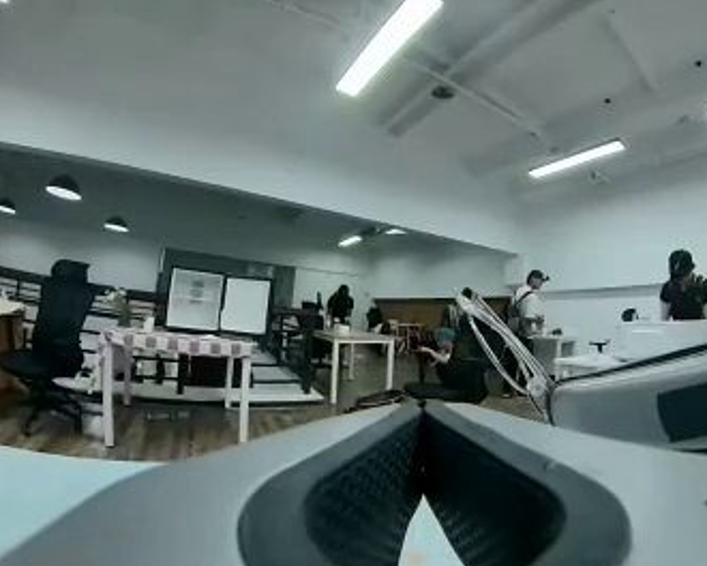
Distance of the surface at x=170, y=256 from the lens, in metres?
5.26

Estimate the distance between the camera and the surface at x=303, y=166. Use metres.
3.48

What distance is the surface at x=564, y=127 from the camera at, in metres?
3.14

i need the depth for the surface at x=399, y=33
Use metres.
1.68

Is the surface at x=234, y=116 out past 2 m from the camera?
Yes.

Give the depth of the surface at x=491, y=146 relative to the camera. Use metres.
3.99

